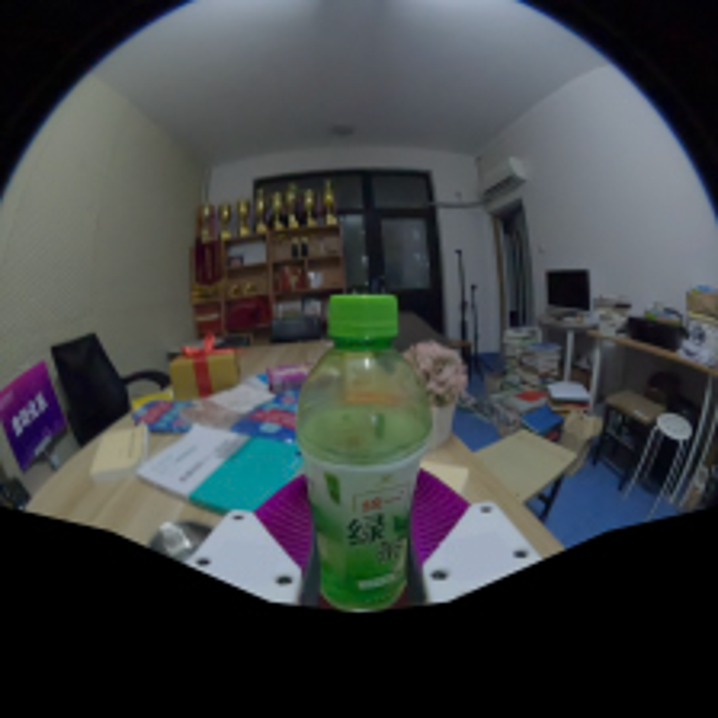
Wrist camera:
What's the z-distance of the cluttered worktop near (193, 482) from the camera (feet)? Round it. Digits only.
=> 1
From the viewpoint of this shot, is the green cap near (363, 318) under 0.49 feet away? (Y/N)
=> Y
how much further back is the spot at pixel (456, 181) compared to the teal folder near (251, 475)
Use feet. Round it. Digits only.
=> 8
